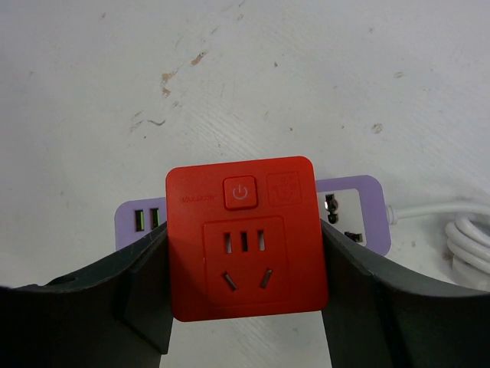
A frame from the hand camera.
Question: If something struck the purple socket strip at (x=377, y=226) on its left as seen in the photo, would the purple socket strip move toward the edge or the middle of the frame?
A. the middle B. the edge
Answer: B.

Question: If this shot were printed on clear film and looked at from the back, would the red cube adapter appear on the right or left of the purple socket strip?
A. right B. left
Answer: A.

